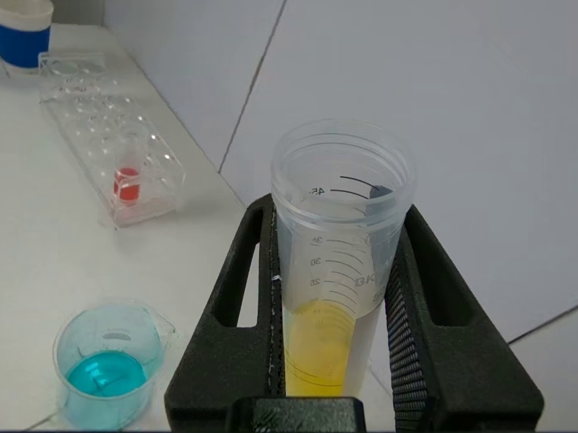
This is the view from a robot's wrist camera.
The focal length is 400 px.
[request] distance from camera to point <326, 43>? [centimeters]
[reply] Point <326, 43> sits about 40.9 centimeters away.
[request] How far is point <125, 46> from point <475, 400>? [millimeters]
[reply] That's roughly 797 millimeters.
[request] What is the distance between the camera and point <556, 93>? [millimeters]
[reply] About 278 millimeters.
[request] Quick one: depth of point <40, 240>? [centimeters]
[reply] It's 43.0 centimeters away.
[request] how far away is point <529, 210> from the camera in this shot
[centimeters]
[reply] The camera is 31.0 centimeters from point <529, 210>.
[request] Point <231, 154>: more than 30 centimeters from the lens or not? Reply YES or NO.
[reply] YES
